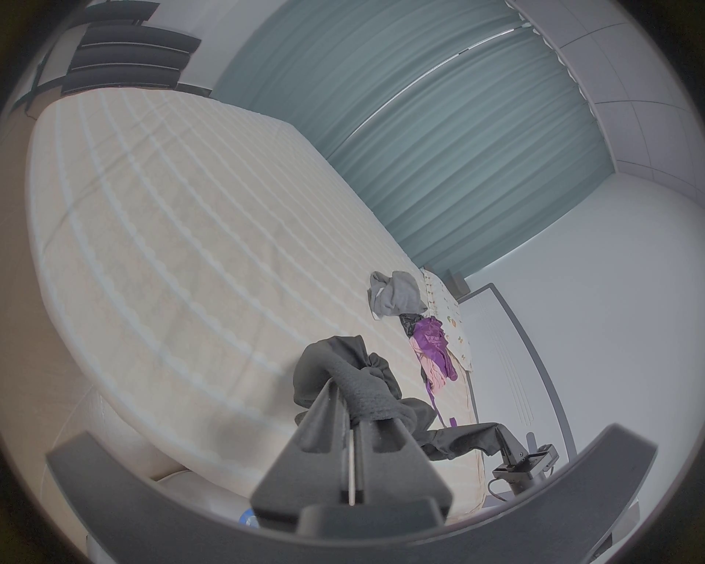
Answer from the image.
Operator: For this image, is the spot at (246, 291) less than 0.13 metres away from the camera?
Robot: no
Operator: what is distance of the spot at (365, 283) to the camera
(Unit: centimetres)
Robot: 63.8 centimetres
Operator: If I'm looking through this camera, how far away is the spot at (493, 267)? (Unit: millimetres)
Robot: 1540 millimetres
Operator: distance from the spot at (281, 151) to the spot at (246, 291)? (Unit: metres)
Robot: 0.729 metres
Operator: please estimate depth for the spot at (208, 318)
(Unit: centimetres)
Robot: 22.6 centimetres
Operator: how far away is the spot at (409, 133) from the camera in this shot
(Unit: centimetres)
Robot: 121.3 centimetres
